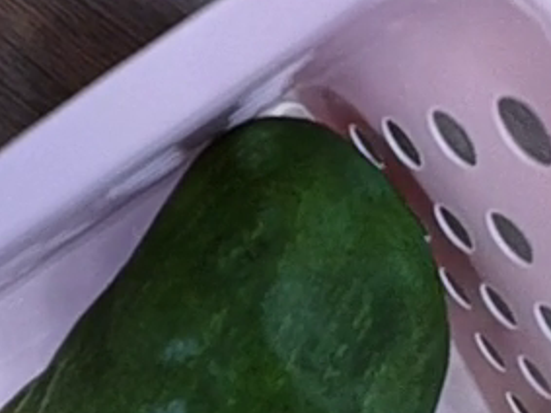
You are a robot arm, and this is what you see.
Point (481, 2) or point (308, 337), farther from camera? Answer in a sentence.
Comparing how far point (481, 2) and point (308, 337) are from the camera, the farther is point (308, 337).
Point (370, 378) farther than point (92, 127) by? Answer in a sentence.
Relative to the camera, point (370, 378) is deeper than point (92, 127) by 4.0 centimeters.
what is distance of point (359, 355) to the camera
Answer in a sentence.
Point (359, 355) lies at roughly 8.2 centimeters from the camera.
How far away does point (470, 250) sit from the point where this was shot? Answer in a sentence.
In camera coordinates, point (470, 250) has a depth of 9.7 centimeters.
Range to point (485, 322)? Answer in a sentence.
The depth at point (485, 322) is 11.1 centimeters.
